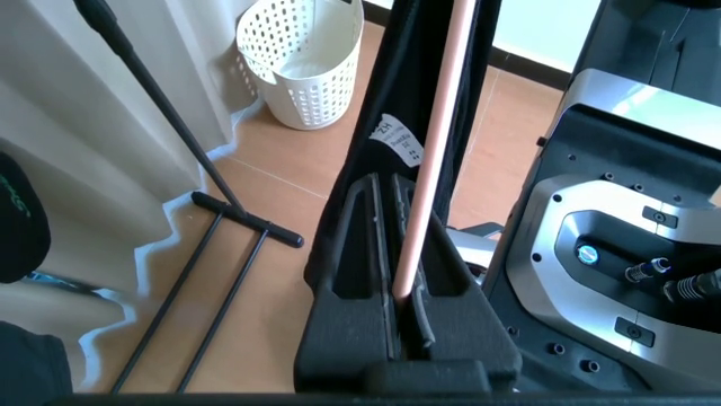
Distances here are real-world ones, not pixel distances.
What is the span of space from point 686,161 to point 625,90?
0.085 metres

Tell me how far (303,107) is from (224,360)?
81.2 cm

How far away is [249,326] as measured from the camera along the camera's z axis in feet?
3.610

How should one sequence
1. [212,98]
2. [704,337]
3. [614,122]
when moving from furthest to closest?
[212,98], [614,122], [704,337]

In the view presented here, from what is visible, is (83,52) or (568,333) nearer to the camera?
(568,333)

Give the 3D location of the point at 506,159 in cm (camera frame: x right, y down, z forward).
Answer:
(54.9, -15.9, 134.0)

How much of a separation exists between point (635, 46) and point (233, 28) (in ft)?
3.241

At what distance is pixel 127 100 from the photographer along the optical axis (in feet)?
2.640

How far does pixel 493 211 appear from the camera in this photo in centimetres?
125.9

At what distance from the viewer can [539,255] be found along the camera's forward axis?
30.5cm

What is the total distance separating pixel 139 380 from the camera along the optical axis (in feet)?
3.410

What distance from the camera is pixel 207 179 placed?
1.254 metres

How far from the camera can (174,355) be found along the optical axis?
1.065m

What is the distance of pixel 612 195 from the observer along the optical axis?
32.1 cm

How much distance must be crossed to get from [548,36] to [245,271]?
52.46 inches

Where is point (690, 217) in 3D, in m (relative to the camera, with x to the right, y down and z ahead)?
(0.275, 0.012, 0.299)

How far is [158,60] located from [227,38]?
23.5cm

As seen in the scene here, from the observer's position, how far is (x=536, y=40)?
134.2 cm

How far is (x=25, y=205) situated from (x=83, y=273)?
440mm

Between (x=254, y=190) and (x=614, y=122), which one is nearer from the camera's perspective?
(x=614, y=122)

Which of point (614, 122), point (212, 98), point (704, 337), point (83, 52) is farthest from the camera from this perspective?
point (212, 98)

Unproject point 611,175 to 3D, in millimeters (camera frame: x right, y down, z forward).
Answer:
(240, -26, 343)
